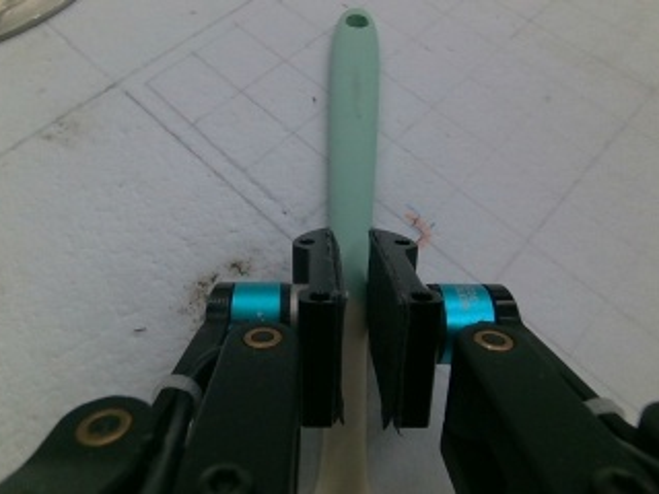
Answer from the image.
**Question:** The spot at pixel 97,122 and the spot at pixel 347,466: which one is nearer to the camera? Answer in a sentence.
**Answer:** Of the spot at pixel 97,122 and the spot at pixel 347,466, the camera is closer to the spot at pixel 347,466.

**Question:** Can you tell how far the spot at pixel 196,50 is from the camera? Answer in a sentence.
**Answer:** The spot at pixel 196,50 sits 15.1 cm from the camera.

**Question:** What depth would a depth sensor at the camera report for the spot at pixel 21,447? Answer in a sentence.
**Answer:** The distance between the lens and the spot at pixel 21,447 is 9.6 cm.

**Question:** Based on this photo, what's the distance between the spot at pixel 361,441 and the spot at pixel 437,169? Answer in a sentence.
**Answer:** distance from the spot at pixel 361,441 to the spot at pixel 437,169 is roughly 8.1 cm

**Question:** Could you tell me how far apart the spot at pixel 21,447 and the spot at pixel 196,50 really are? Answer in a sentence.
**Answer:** A string stretched from the spot at pixel 21,447 to the spot at pixel 196,50 would measure 12.7 cm.

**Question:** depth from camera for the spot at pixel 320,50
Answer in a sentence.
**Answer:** The spot at pixel 320,50 appears at a camera distance of 15.4 cm.

